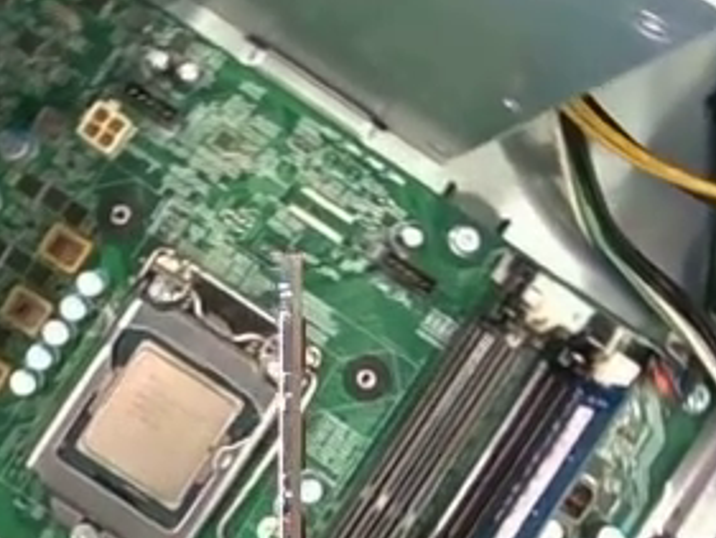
**Quick one: is the CPU socket at <164, 421> under 10 cm wide? Answer yes or no.**
Yes

**What's the end-to-end length of the CPU socket at <164, 421> (centimetres)?**
Around 6.7 cm

**Say the depth of the CPU socket at <164, 421>. I need it in centimetres.**
Around 25.0 cm

